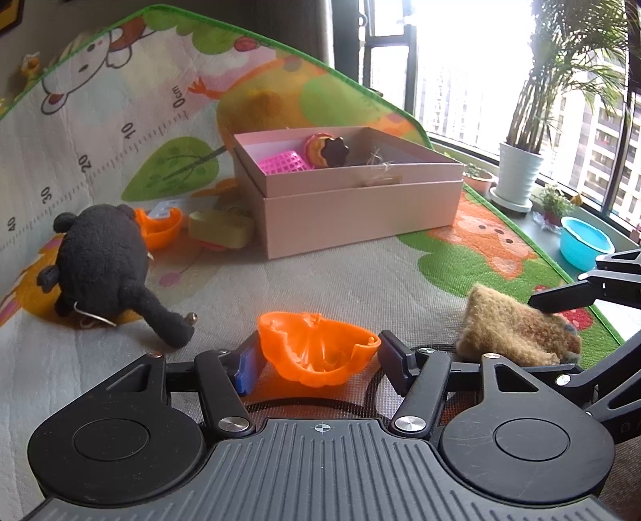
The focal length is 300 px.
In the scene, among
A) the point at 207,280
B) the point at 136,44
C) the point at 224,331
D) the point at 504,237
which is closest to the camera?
the point at 224,331

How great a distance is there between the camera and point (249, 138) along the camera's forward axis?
34.2cm

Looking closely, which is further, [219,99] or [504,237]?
[219,99]

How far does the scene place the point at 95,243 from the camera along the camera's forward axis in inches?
5.84

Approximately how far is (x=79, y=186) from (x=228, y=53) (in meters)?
0.345

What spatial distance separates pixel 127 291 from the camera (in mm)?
158

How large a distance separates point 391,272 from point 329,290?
0.052 metres

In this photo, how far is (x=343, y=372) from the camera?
0.385 feet

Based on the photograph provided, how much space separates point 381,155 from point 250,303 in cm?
28.3

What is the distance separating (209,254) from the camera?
0.243 meters

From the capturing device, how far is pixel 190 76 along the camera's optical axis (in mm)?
406

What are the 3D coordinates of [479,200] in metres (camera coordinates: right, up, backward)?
(0.206, 0.082, -0.343)

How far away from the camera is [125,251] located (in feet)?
0.532

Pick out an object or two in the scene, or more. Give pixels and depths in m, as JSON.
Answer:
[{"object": "pale yellow block", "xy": [220, 230], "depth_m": 0.229}, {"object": "play mat", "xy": [360, 276], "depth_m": 0.220}, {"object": "black plush toy", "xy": [100, 261], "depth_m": 0.146}, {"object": "pink basket", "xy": [282, 162], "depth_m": 0.332}, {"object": "pink box", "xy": [353, 200], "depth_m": 0.227}, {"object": "orange plastic shell", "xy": [316, 348], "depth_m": 0.126}]

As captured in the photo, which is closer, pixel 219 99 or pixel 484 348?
pixel 484 348

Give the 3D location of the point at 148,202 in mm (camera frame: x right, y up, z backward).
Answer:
(-226, 81, -346)

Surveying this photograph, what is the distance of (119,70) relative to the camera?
1.195 feet

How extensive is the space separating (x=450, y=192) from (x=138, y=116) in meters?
0.488
